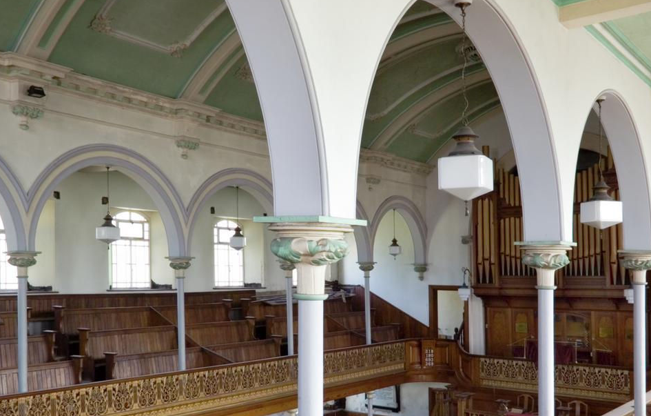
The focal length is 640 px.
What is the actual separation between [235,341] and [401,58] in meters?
6.28

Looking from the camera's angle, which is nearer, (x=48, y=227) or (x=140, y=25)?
(x=140, y=25)

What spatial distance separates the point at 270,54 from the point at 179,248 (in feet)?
24.5

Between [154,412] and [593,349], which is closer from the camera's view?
[154,412]

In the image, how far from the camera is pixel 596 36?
6.67m

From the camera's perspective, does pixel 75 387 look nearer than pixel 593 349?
Yes

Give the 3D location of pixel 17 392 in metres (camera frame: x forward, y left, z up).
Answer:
(7.52, 3.77, -2.26)

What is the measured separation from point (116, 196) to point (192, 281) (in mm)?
2644

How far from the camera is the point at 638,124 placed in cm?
768

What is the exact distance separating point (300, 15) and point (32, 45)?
6.44m

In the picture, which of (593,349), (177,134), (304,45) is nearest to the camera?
(304,45)

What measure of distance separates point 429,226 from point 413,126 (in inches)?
120

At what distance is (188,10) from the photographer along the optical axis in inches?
367

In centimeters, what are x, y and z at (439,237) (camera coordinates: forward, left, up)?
(1709, -303, -84)

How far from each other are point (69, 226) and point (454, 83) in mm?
8708

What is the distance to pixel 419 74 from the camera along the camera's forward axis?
13145mm

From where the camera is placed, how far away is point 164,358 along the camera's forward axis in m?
10.7

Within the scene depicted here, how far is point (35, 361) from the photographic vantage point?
9.48 meters

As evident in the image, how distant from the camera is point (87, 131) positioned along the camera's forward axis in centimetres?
953

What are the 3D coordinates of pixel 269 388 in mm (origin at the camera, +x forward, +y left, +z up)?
(9988, 906, -2917)

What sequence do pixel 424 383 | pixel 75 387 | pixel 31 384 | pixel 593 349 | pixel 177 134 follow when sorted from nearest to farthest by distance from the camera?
pixel 75 387, pixel 31 384, pixel 177 134, pixel 593 349, pixel 424 383

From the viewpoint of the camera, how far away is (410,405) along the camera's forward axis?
1649 centimetres

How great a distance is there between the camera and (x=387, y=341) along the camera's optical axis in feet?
44.0
